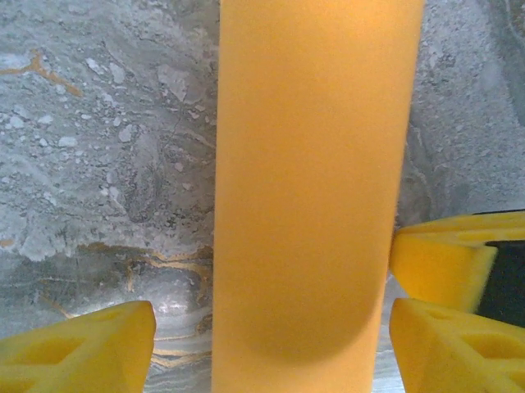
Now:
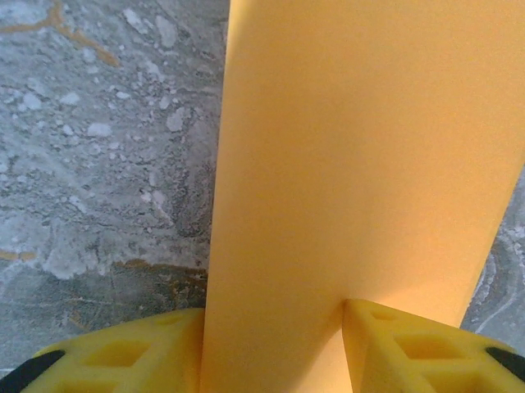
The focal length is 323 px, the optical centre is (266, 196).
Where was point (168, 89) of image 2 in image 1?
[119, 112]
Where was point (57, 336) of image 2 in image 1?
[28, 312]
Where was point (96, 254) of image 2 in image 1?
[64, 239]
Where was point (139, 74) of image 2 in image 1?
[98, 101]
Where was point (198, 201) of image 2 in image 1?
[145, 194]
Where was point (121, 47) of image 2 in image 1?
[84, 84]
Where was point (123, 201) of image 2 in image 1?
[86, 195]
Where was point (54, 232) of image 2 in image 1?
[30, 222]
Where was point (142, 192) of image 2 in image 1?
[101, 188]
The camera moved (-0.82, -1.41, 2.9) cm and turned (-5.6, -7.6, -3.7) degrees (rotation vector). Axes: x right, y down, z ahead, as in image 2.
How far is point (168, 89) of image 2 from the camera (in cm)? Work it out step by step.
Same point in image 1: (119, 112)
Lens distortion: small
Without the rotation = (119, 112) rotated by (5.6, 7.6, 3.7) degrees = (171, 74)
Parallax in y = 74 - 89 = -15 px
Pixels from centre = 74 - 196 = -122 px
Depth = (focal length · move down - pixels from centre · move ahead) / parallax = (323 · (-1.41) - (-122) · 2.9) / (-15) = (-455.43 - (-353.8)) / (-15) = -101.63 / (-15) = 6.8 cm
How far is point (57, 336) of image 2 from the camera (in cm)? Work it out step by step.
Same point in image 1: (28, 312)
Lens distortion: small
Without the rotation = (28, 312) rotated by (5.6, 7.6, 3.7) degrees = (88, 257)
Parallax in y = 257 - 336 = -79 px
Pixels from centre = 257 - 196 = 61 px
Depth = (focal length · move down - pixels from centre · move ahead) / parallax = (323 · (-1.41) - 61 · 2.9) / (-79) = (-455.43 - 176.9) / (-79) = -632.33 / (-79) = 8.0 cm
